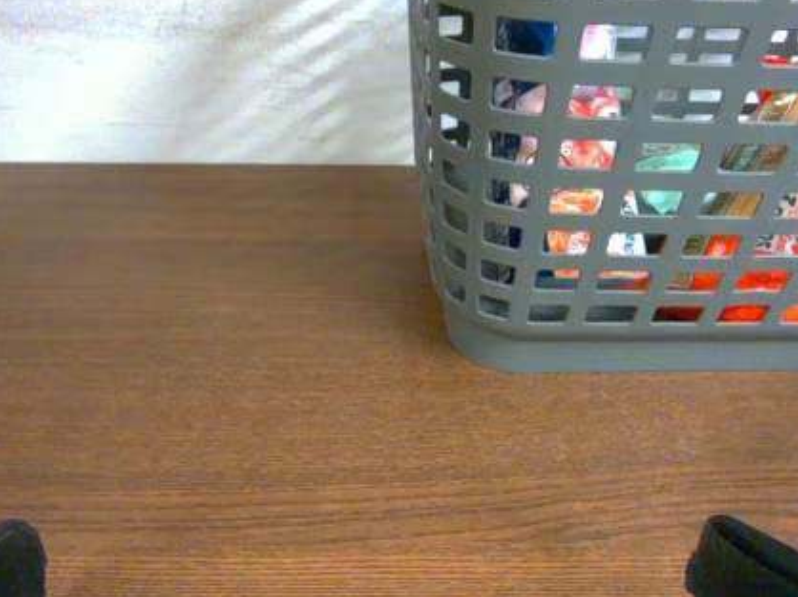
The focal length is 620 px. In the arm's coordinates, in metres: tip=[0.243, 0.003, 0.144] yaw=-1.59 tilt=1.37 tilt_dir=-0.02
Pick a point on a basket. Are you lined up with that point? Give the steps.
Basket: at (709, 155)
Spot straight below the gripper: below the picture
Error right in the picture ≈ 0.135 m
Error up in the picture ≈ 0.202 m
Picture right, in the arm's axes = (cos(yaw), sin(yaw)) = (cos(-1.59), sin(-1.59)) = (-0.019, -1.000)
Picture up, in the arm's axes = (-sin(yaw), cos(yaw)) = (1.000, -0.019)
Move = error right × picture right + error up × picture up = 0.135 × (-0.019, -1.000) + 0.202 × (1.000, -0.019) = (0.199, -0.139) m
New position = tip + move = (0.243, 0.003) + (0.199, -0.139) = (0.442, -0.136) m
Length of the move = √(0.199² + (-0.139)²) = 0.243 m
Lined up (within 0.02 m)? 0.243 ≥ 0.02, so no
